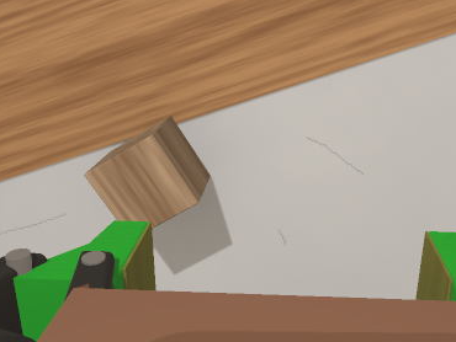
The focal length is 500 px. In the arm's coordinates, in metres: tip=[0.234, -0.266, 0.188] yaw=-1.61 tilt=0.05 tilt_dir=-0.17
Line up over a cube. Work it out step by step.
Cube: at (150, 176)
Going straight down, the gripper lands at: (287, 152)
Gap right in the image ≈ -0.049 m
Gap up in the image ≈ -0.002 m
Image right, in the arm's axes = (cos(yaw), sin(yaw)) = (cos(-1.61), sin(-1.61)) = (-0.039, -0.999)
Image up, in the arm's axes = (-sin(yaw), cos(yaw)) = (0.999, -0.039)
Move = gap right · image right + gap up · image up = -0.049 · (-0.039, -0.999) + (-0.002) · (0.999, -0.039) = (0.000, 0.049) m
Target = tip + move = (0.234, -0.266) + (0.000, 0.049) = (0.234, -0.217) m
Distance to move = √(0.000² + 0.049²) = 0.049 m
Lined up already (within 0.02 m)? 0.049 ≥ 0.02, so no
